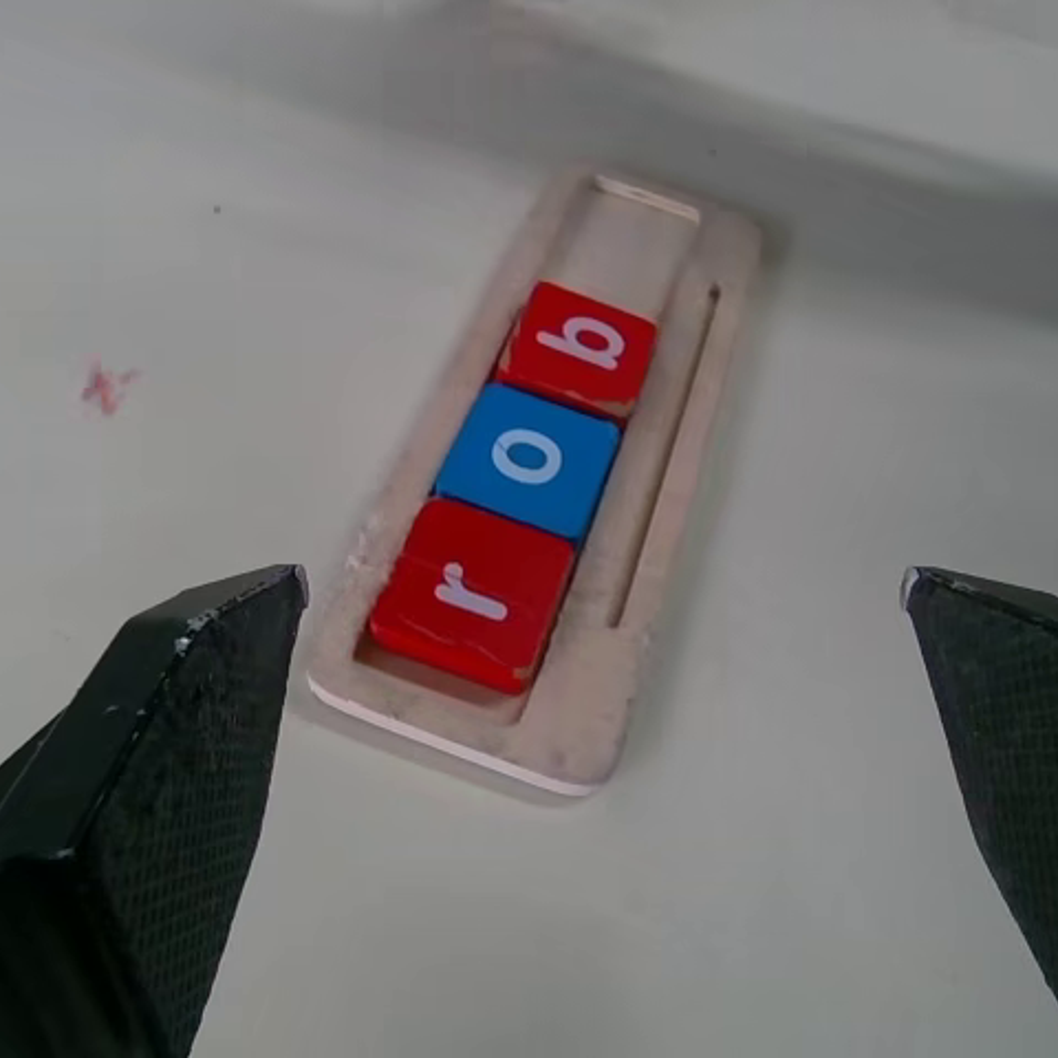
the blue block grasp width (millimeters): 32
